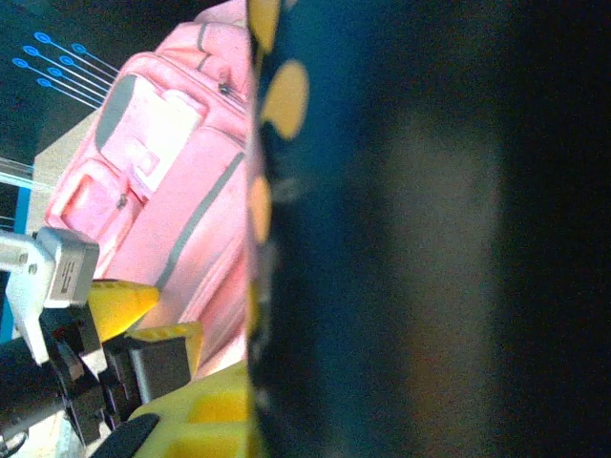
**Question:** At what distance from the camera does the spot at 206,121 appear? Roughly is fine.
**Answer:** Around 38 cm

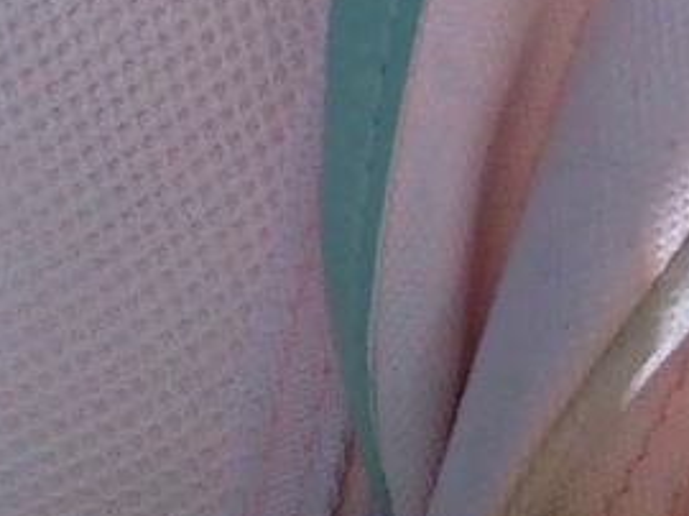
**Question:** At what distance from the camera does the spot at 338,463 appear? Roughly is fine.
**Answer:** Around 9 cm

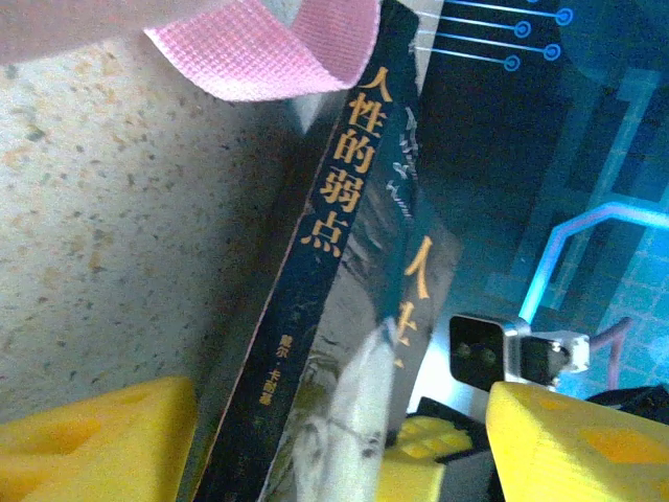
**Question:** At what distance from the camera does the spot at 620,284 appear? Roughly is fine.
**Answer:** Around 51 cm

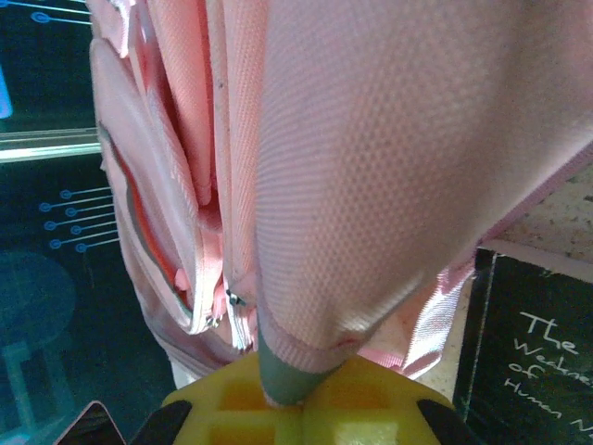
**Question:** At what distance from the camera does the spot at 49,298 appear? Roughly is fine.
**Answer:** Around 66 cm

